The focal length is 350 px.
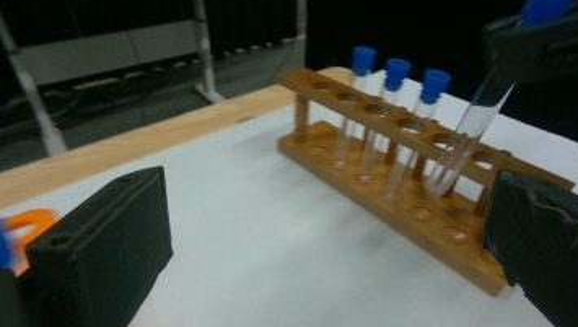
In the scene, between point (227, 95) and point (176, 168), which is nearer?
point (176, 168)

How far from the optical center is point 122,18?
5.798ft

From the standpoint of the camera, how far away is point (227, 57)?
2337 mm

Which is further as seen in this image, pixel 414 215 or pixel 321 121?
pixel 321 121

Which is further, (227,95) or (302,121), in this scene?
(227,95)

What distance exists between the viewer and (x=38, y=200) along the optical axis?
1.037 ft

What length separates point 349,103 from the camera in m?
0.291

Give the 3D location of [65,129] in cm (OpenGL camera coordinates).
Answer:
(-100.1, 15.3, -159.3)

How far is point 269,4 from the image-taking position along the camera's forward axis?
234.1 cm

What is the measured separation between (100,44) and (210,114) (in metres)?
1.268

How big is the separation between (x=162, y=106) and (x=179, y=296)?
5.525 ft

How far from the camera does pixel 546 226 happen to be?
7.0cm

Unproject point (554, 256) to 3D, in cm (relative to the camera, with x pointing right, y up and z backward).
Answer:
(5.2, -1.8, -6.8)

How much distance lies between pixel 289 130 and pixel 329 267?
198mm

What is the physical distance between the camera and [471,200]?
29.9 centimetres

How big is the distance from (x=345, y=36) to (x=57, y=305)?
4.556 feet

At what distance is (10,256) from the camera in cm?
13.8

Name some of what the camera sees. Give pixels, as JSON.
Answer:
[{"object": "blue-capped test tube", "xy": [472, 126]}]
